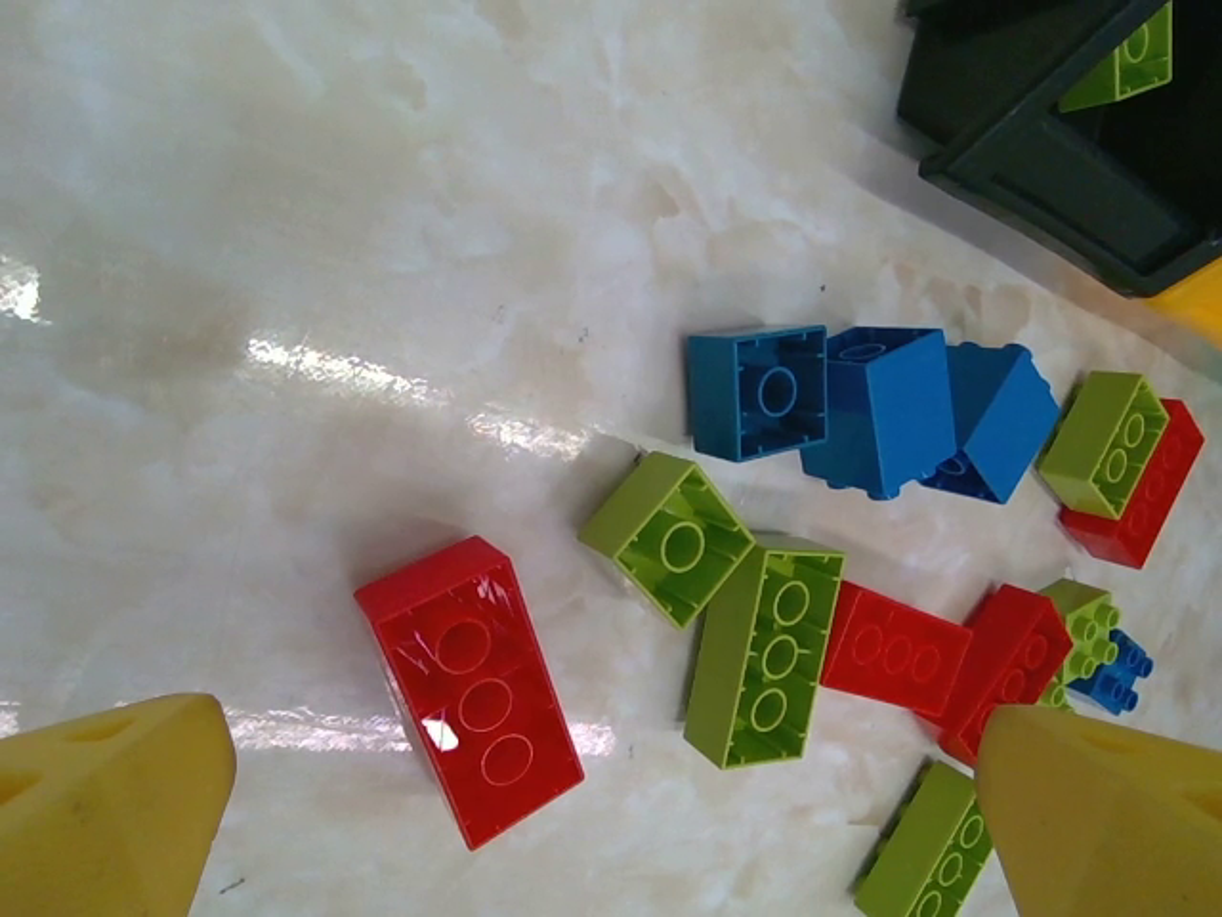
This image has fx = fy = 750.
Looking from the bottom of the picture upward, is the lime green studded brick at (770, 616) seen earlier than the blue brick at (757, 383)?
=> yes
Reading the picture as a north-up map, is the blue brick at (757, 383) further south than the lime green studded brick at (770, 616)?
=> no
